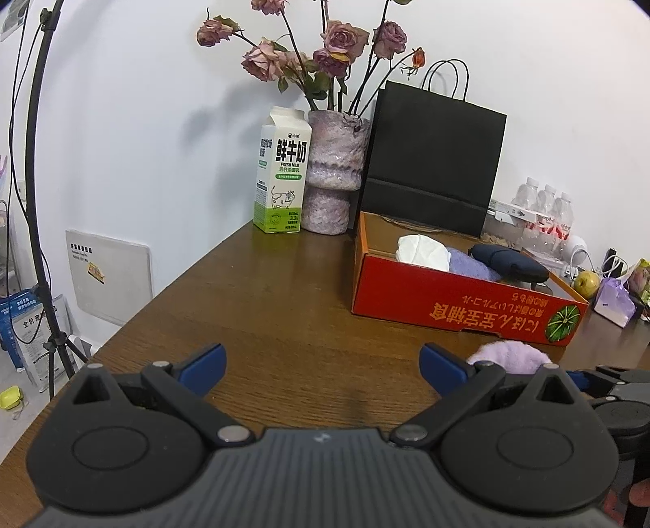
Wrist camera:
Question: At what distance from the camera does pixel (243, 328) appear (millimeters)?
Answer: 279 millimeters

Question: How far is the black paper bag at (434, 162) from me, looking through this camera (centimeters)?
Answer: 52.8 centimeters

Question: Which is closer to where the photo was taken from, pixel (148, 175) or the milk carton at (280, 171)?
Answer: the milk carton at (280, 171)

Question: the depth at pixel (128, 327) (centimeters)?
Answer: 24.1 centimeters

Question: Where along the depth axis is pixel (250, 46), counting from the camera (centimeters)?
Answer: 56.4 centimeters

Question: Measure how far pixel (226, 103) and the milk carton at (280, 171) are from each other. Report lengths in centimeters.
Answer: 29.7 centimeters

